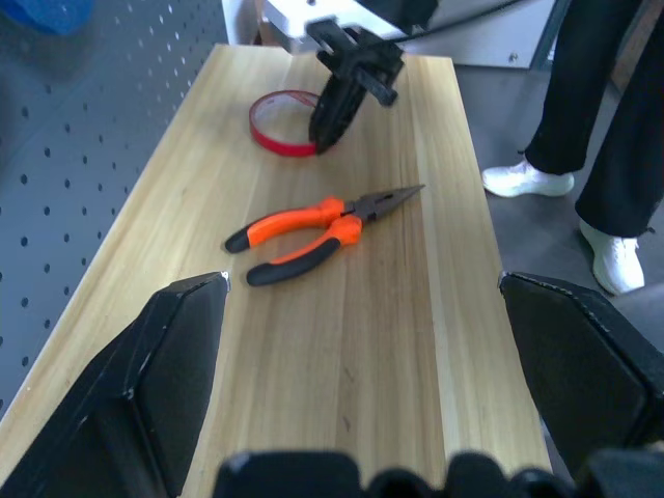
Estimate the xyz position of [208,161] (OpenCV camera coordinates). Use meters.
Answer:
(-0.106, -0.077, 0.350)

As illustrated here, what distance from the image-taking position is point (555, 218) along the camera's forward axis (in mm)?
1135

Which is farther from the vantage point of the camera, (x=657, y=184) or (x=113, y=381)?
(x=657, y=184)

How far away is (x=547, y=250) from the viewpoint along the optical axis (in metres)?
1.067

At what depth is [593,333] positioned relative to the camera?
0.229ft

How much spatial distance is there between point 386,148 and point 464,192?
82 millimetres

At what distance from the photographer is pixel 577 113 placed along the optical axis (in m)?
1.007

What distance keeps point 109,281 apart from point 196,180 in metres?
0.109

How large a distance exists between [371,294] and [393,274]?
0.023m

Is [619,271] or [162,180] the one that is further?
[619,271]

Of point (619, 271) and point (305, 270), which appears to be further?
point (619, 271)

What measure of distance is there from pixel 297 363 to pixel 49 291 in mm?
151

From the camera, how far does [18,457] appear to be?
0.662 ft

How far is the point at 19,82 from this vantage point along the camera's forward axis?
206 millimetres

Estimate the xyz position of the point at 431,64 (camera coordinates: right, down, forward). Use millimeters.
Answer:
(116, -218, 474)

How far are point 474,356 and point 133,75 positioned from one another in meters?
0.319

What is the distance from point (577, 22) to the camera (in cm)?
89.8

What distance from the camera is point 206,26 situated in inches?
17.84

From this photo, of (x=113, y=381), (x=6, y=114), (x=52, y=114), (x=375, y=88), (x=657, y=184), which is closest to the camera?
(x=113, y=381)

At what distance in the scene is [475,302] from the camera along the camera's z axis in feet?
0.878

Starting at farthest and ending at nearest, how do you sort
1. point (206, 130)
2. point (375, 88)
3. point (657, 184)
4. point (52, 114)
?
point (657, 184) → point (206, 130) → point (375, 88) → point (52, 114)

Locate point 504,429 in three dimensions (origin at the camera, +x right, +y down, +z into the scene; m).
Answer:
(0.093, 0.096, 0.218)

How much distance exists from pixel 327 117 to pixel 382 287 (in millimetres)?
152
